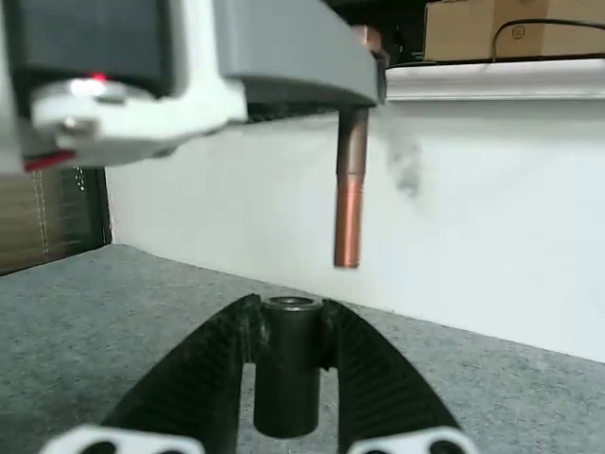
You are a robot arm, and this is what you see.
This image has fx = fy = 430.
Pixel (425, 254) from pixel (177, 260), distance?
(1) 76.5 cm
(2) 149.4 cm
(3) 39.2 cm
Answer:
3
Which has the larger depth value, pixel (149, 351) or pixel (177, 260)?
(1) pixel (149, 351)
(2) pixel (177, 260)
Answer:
2
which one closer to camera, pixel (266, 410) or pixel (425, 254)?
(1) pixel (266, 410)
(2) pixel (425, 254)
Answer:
1
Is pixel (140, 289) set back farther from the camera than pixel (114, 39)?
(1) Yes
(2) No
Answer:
1
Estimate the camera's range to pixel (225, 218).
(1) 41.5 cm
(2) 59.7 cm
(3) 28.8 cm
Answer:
2
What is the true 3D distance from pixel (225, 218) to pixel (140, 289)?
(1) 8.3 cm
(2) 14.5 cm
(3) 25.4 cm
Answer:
2
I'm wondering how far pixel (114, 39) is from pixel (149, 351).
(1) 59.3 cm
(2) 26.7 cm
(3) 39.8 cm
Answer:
3
